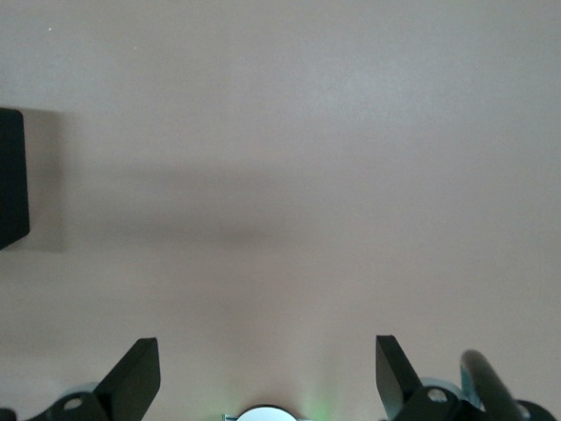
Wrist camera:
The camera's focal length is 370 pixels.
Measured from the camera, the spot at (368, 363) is 71 cm away.
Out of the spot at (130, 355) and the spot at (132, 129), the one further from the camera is the spot at (132, 129).
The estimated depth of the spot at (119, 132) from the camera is 63 cm.
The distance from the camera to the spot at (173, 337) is 72 cm.
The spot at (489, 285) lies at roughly 66 cm from the camera.
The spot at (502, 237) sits 64 cm from the camera.
